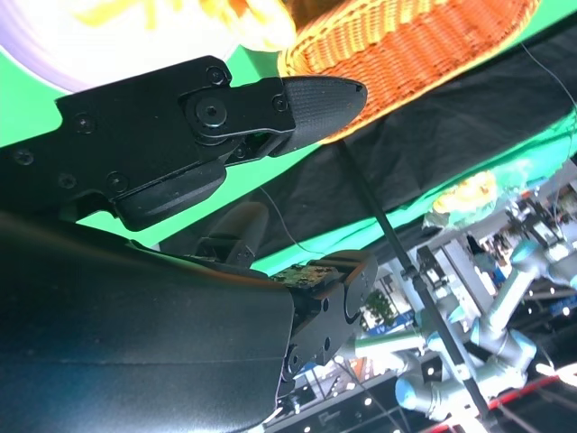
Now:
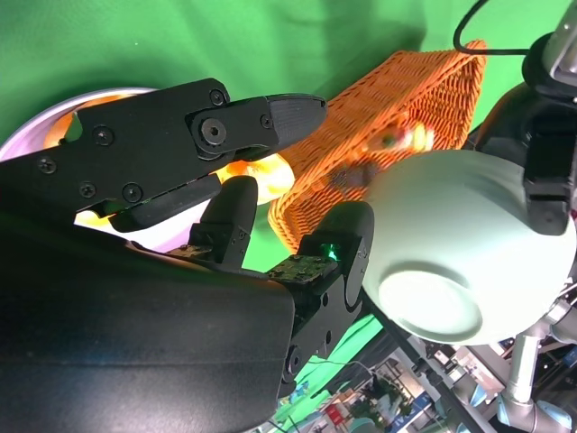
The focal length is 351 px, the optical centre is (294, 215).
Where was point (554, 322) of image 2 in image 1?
[554, 262]
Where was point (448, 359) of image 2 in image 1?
[438, 278]
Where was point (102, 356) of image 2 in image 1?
on the gripper
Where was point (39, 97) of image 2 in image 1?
out of view
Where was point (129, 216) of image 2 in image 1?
on the gripper
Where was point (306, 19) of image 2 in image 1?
out of view
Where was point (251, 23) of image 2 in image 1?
out of view
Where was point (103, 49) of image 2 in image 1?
out of view
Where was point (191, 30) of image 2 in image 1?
out of view
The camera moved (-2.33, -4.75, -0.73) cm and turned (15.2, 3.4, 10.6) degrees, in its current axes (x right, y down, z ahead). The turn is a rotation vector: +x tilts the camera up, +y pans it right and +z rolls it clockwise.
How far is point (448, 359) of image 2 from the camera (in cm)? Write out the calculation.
In image 1: (438, 278)
Lens distortion: small
With the camera's turn undone = (438, 278) rotated by (-15.2, -3.4, -10.6) degrees = (443, 350)
Shift in y = 350 - 359 = -9 px, too small to triangulate
Depth: about 133.6 cm
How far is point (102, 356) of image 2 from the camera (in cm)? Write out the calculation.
In image 1: it moves with the camera, so can't triangulate
Depth: about 5.0 cm
